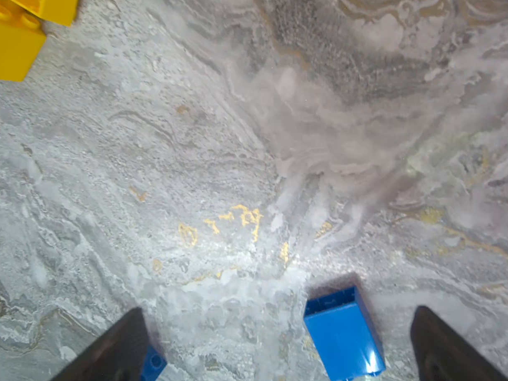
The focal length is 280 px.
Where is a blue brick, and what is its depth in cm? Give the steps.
Location: (344, 335)
Opposite edges: (316, 348), (372, 325)
Span in the image = sqrt((372 - 316)**2 + (348 - 325)**2) = 61 px
True span ~ 3.4 cm
Distance = focal length * true span / span in the image = 280 * 3.4 / 61 = 15.6 cm
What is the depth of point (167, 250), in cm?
18.9
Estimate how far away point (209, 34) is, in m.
0.16
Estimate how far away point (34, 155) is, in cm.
20.5
